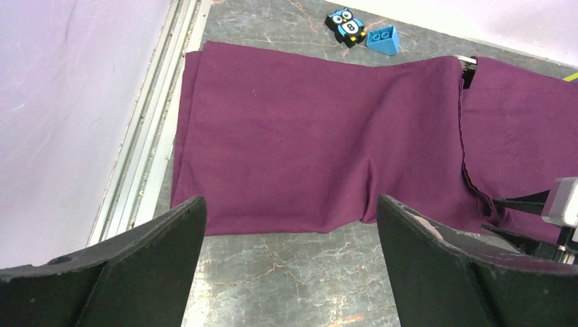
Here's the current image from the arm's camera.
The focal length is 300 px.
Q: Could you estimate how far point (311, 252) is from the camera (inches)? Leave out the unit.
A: 16
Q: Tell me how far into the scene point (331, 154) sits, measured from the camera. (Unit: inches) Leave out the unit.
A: 18
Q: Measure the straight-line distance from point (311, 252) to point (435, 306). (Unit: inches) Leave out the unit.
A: 13
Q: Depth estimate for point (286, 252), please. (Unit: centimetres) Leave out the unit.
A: 40
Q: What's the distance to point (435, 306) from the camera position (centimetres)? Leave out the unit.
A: 9
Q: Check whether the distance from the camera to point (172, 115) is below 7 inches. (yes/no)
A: no
